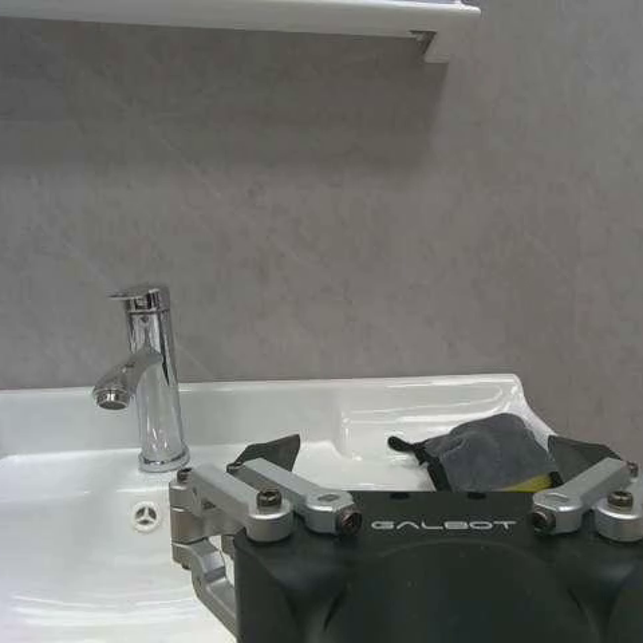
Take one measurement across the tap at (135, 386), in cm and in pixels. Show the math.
Actual size ≈ 18.8 cm
Edges: (124, 289), (146, 470)
Size in pixels = √((146 - 124)² + (470 - 289)²) = 182 px
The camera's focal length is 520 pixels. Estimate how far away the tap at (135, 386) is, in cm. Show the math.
Distance = focal length · actual size / size in pixels = 520 · 18.8 / 182 = 53.7 cm
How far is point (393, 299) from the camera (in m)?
0.620
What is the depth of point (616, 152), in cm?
62.9
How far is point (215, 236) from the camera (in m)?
0.581
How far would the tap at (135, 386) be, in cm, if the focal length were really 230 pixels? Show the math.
Distance = focal length · actual size / size in pixels = 230 · 18.8 / 182 = 23.8 cm
